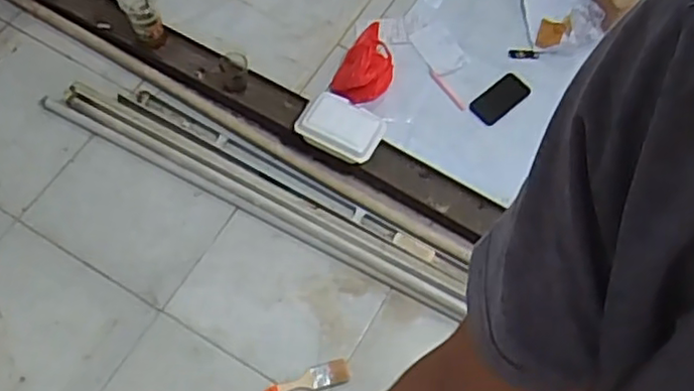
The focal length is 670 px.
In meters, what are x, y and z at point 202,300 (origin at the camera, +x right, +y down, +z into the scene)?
(-0.313, 0.229, 1.465)

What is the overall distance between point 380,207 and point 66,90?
2.641 ft

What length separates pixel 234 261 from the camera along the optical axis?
1.498 meters

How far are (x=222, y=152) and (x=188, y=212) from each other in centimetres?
16.6

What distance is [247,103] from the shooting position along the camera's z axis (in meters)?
1.625

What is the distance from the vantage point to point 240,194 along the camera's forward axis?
1.541 m

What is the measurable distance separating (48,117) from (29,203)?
224 mm

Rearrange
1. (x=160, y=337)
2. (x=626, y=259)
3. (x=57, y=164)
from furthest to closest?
(x=57, y=164) → (x=160, y=337) → (x=626, y=259)

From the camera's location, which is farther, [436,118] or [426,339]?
[436,118]

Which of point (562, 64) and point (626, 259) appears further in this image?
point (562, 64)

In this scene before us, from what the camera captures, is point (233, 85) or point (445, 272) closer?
point (445, 272)

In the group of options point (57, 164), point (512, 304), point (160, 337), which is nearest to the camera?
point (512, 304)

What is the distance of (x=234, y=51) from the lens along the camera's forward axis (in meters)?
1.659

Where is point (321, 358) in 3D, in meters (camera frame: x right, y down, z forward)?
(-0.053, 0.347, 1.428)

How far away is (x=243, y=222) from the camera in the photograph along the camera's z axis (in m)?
1.521

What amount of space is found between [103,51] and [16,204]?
1.413 feet

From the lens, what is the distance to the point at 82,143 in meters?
1.595

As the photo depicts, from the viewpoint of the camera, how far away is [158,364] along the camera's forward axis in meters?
1.412

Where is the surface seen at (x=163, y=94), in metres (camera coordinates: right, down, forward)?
(-0.445, -0.246, 1.636)

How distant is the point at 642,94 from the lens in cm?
23.3

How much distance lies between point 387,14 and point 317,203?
22.61 inches

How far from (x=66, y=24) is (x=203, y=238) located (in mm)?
689

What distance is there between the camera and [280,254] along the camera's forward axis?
1.502 metres
